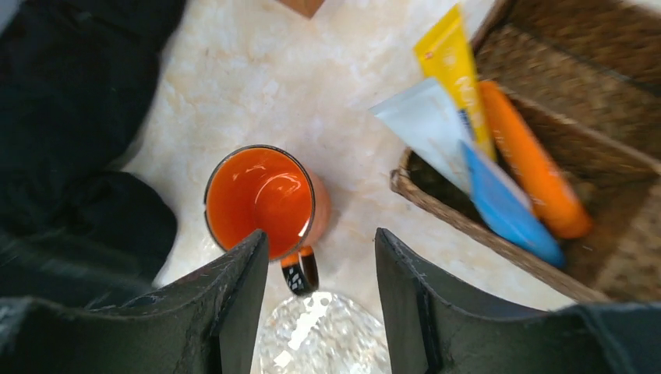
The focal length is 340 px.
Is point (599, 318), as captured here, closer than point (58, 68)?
Yes

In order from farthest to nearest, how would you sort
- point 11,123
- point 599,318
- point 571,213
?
point 11,123 > point 571,213 > point 599,318

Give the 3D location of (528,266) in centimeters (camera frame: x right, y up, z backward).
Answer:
(14.6, -5.6, -24.6)

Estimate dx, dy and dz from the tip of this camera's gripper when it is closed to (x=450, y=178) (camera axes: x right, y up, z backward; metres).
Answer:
(0.090, 0.028, -0.091)

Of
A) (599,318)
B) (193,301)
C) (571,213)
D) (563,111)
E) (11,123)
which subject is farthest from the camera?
(11,123)

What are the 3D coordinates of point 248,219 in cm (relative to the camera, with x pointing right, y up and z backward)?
(-7.4, -2.7, -30.1)

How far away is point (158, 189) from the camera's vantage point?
361 millimetres

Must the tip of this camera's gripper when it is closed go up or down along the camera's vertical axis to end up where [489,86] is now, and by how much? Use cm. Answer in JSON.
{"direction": "up", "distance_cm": 9.0}

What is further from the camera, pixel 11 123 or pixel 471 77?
pixel 11 123

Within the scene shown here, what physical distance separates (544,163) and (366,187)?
0.147 m

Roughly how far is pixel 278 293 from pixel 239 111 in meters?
0.192

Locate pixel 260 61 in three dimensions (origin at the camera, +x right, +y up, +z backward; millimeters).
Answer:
(-75, 137, -359)

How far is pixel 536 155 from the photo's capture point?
24.1 centimetres

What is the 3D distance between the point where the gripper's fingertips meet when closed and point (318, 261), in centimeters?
18.1

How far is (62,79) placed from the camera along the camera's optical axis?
13.90 inches

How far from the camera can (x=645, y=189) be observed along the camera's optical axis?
22.4 centimetres

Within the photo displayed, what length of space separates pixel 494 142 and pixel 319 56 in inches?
7.58

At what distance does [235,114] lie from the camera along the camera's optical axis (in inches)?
14.02

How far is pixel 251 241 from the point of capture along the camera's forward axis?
12.5cm

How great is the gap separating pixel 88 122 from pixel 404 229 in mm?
338

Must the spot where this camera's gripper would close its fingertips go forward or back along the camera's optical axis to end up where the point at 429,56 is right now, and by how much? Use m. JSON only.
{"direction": "forward", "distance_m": 0.056}

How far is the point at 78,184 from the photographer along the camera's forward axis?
1.084ft

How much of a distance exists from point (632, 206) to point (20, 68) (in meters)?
0.576

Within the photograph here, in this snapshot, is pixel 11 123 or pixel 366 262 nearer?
pixel 366 262

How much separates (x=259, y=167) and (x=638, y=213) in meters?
0.273

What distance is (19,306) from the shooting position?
0.033 m

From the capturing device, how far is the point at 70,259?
0.166 meters
